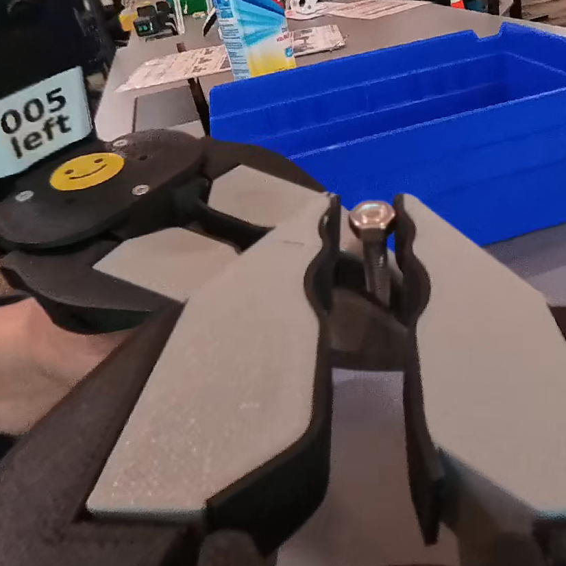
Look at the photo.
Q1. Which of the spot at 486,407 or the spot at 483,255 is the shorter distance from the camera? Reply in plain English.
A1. The spot at 486,407.

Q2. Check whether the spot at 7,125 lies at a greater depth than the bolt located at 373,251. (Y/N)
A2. Y.

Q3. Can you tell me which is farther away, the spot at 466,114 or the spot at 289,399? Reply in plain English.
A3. The more distant is the spot at 466,114.

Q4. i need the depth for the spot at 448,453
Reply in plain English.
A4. Approximately 2.7 in.

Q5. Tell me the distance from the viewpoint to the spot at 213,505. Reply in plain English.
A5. Maybe 2.7 in.

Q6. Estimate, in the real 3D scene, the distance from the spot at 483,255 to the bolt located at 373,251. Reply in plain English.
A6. Around 1.3 in, point to point.

